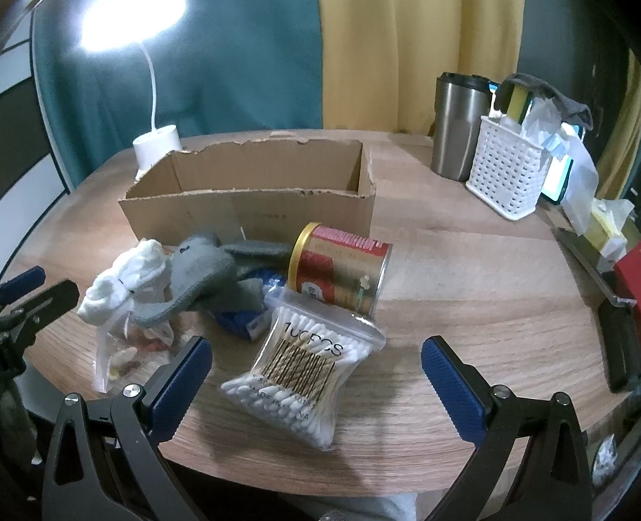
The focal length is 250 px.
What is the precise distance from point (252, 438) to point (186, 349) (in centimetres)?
8.4

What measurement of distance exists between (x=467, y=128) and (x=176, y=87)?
0.589m

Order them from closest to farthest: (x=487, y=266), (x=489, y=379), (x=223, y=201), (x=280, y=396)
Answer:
(x=280, y=396) → (x=489, y=379) → (x=223, y=201) → (x=487, y=266)

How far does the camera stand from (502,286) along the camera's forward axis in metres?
0.200

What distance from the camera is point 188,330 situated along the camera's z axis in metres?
0.176

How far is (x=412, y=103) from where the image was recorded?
43.9 centimetres

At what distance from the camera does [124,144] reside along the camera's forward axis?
0.512m

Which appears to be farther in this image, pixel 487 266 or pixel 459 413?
pixel 487 266

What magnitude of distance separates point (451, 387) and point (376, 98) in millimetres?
523

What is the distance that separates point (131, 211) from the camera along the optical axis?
20.5cm

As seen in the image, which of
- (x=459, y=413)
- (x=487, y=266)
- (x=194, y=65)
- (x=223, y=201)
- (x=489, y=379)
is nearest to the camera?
(x=459, y=413)

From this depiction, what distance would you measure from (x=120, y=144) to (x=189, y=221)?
62.4 cm

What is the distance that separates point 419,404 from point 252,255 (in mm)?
162

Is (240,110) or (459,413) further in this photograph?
(240,110)

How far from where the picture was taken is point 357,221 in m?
0.200

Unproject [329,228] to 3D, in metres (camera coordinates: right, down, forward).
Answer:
(0.006, -0.023, 0.179)

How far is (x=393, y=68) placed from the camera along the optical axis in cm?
36.9

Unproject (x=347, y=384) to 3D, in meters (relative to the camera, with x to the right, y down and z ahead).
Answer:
(0.018, 0.081, 0.151)

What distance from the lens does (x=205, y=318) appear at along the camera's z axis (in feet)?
0.607

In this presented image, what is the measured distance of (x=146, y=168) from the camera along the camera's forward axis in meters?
0.370

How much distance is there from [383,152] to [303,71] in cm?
23.8

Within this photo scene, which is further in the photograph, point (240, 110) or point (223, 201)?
point (240, 110)

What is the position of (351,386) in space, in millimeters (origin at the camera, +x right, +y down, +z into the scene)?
(20, 82, 150)
